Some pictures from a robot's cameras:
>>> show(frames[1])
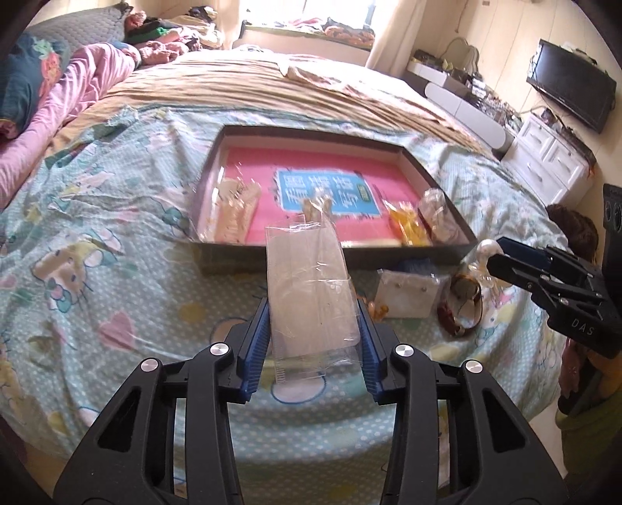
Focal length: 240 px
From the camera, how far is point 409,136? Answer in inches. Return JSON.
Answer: {"value_in": 19.1}
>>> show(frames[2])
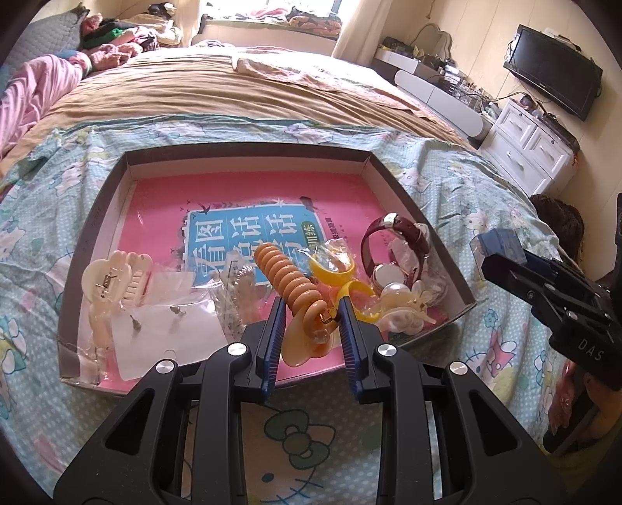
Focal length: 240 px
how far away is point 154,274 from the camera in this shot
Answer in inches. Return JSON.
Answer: {"value_in": 5.6}
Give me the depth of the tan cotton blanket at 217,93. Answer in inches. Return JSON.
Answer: {"value_in": 16.4}
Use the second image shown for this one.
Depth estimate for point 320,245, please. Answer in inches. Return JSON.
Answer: {"value_in": 8.1}
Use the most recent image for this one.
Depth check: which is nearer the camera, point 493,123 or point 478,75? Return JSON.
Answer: {"value": "point 493,123"}
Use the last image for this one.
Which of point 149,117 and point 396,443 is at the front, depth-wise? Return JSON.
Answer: {"value": "point 396,443"}
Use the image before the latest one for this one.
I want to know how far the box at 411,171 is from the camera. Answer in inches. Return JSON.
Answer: {"value_in": 14.0}
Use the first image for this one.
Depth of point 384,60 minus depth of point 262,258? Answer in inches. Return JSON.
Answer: {"value_in": 71.4}
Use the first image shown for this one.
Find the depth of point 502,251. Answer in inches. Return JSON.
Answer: {"value_in": 6.0}
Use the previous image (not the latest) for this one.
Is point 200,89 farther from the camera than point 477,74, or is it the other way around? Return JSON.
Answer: {"value": "point 477,74"}
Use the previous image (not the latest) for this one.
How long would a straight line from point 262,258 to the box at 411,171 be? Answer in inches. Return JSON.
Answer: {"value_in": 11.8}
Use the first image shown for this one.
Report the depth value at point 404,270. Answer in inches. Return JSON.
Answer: {"value_in": 8.3}
